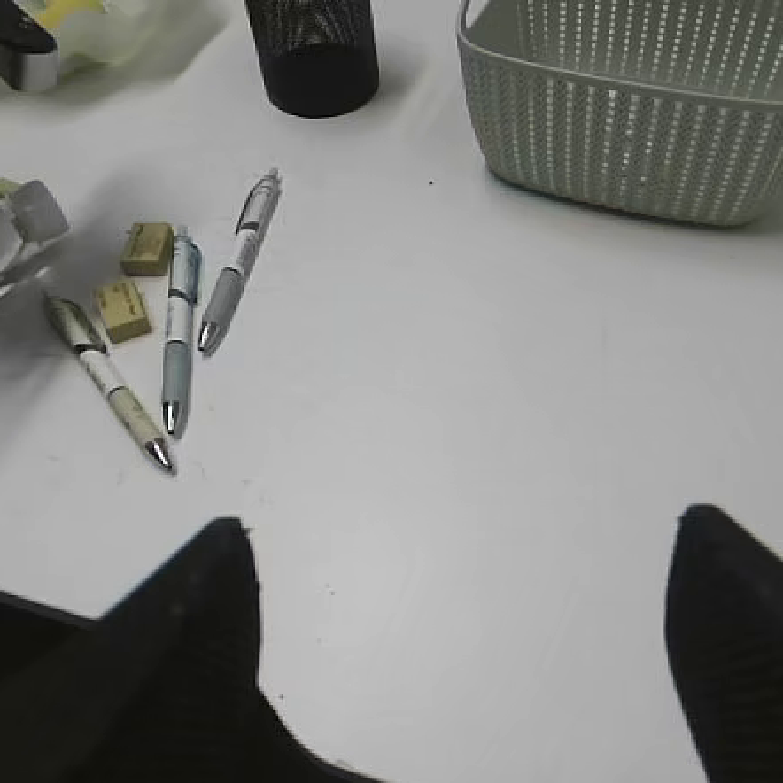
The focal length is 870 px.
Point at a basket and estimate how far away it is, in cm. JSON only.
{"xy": [645, 107], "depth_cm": 43.6}
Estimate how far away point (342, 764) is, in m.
0.32
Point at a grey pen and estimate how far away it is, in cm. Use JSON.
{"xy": [261, 204], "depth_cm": 51.1}
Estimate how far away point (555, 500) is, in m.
0.39
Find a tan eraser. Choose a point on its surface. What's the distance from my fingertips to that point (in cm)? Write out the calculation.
Where the fingertips would meet: at (466, 574), depth ≈ 12.1 cm
Tan eraser: at (119, 300), depth ≈ 45.6 cm
Forward = object depth − fingertip depth = 45.6 − 12.1 = 33.5 cm
Right of the fingertips ≈ -18.4 cm
Down from the fingertips ≈ -7.3 cm
Distance = √(forward² + right² + down²) = √(33.5² + (-18.4)² + (-7.3)²) = 38.9 cm
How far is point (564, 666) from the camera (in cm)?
34.2
